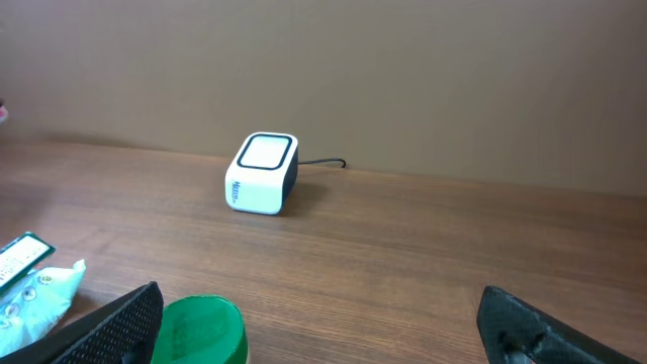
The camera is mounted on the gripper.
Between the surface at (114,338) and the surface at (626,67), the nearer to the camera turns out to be the surface at (114,338).
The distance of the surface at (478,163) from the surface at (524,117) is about 4 in.
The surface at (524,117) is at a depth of 21 in.
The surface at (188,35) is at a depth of 24 in.
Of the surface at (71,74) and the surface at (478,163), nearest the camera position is the surface at (478,163).
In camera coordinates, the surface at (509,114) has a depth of 21 in.
